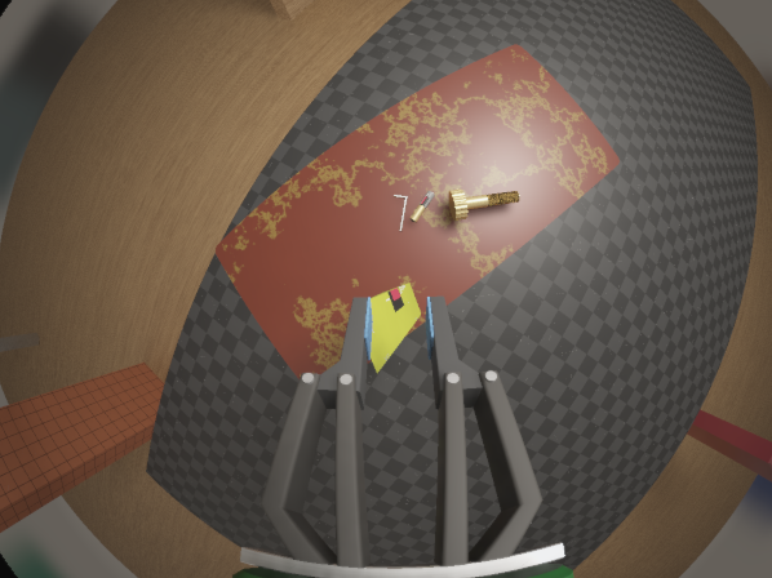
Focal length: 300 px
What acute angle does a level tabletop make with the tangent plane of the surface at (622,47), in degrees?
around 0°
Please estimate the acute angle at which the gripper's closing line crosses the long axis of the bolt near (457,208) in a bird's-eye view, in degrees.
around 10°
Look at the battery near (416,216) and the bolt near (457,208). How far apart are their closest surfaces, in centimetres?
around 1.7 cm
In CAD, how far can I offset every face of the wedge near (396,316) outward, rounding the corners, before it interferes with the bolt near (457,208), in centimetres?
around 9.6 cm
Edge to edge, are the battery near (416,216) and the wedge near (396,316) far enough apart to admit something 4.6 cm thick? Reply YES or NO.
YES
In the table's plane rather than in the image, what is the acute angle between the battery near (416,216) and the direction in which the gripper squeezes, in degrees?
around 56°
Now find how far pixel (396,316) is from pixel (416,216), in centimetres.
around 15.6 cm
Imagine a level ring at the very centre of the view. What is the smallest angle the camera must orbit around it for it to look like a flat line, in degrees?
around 86°
